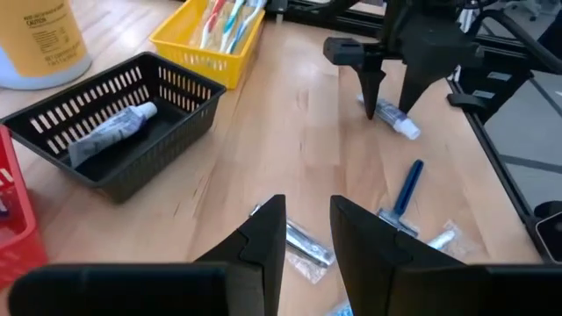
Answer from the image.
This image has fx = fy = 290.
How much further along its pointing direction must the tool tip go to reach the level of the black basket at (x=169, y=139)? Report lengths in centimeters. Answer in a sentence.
The fingertips would draw even with the black basket at (x=169, y=139) after a forward move of 14.2 centimeters.

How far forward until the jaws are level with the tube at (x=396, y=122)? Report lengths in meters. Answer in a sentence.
The fingertips would draw even with the tube at (x=396, y=122) after a forward move of 0.258 meters.

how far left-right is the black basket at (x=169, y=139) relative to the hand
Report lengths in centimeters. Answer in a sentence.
The TCP must translate sideways to align with the black basket at (x=169, y=139), by 11.0 centimeters to the left.

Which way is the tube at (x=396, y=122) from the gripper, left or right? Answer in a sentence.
To line up with the tube at (x=396, y=122), the gripper must shift right.

